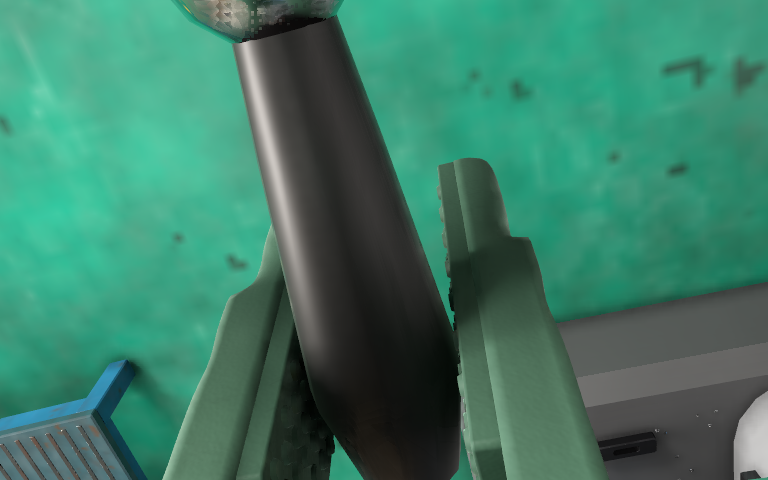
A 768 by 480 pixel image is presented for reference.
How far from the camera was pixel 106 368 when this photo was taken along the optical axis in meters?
1.191

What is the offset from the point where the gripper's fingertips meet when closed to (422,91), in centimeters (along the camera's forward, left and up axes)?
(83.7, -5.9, 22.3)

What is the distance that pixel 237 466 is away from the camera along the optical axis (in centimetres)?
7.3

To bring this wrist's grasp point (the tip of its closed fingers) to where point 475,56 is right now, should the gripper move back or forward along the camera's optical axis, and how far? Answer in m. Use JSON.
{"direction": "forward", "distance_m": 0.814}

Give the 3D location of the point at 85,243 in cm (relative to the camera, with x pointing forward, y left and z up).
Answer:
(110.1, 53.0, -0.6)

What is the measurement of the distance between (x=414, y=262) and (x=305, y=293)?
0.014 m

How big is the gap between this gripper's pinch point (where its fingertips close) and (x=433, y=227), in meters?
0.941

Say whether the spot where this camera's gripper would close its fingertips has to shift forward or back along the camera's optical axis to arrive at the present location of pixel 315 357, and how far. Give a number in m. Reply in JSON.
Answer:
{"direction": "back", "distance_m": 0.064}

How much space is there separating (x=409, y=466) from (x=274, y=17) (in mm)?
61

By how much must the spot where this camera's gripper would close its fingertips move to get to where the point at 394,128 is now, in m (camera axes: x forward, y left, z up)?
(0.863, -0.015, 0.169)

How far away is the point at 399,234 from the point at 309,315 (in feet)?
0.051

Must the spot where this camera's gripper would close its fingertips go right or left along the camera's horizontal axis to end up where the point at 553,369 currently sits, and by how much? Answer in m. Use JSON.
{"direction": "right", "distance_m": 0.018}

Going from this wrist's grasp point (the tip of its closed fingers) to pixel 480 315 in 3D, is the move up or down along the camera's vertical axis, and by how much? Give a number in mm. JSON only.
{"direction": "down", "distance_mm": 22}

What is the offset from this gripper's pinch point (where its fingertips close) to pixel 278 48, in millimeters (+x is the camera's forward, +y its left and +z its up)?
(-79, 13, 8)

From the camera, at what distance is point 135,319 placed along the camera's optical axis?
1.167m

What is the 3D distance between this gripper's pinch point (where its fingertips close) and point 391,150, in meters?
0.889

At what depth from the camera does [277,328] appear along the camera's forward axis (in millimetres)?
94

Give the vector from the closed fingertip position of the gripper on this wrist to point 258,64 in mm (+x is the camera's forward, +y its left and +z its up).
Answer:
(-78, 16, 7)

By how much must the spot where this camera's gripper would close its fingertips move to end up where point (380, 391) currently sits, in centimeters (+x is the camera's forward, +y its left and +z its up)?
(-6.6, 0.2, -3.2)

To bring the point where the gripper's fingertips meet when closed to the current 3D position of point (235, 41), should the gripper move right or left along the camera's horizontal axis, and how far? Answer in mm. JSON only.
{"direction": "left", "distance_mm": 18}
